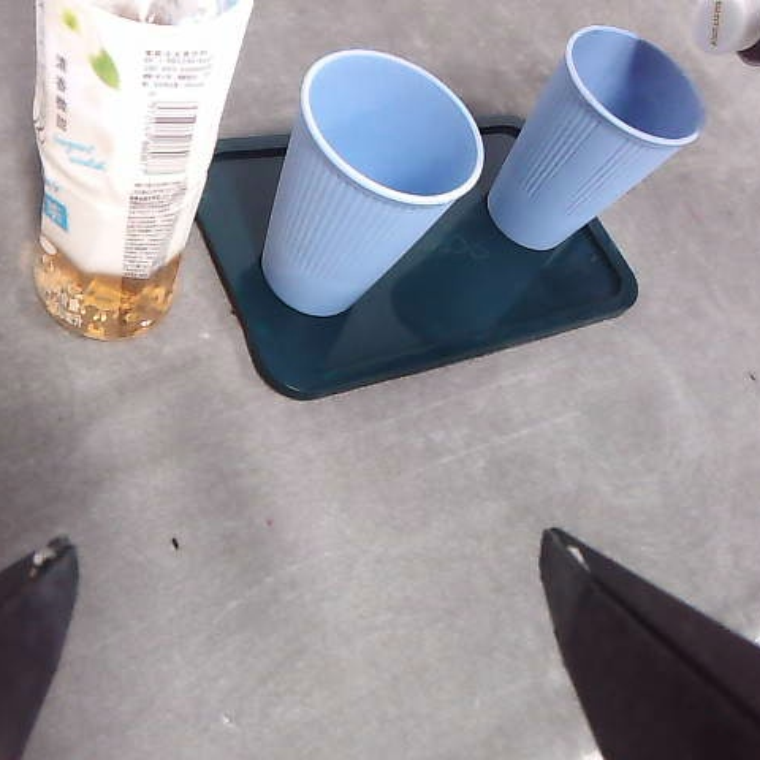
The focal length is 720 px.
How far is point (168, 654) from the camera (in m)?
0.30
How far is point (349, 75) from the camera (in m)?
0.32
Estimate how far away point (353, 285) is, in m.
0.36
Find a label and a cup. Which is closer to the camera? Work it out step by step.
Label: pixel (132, 94), depth ≈ 22.2 cm
Cup: pixel (385, 146), depth ≈ 35.2 cm
Compare the depths: 22.2 < 35.2
Answer: label
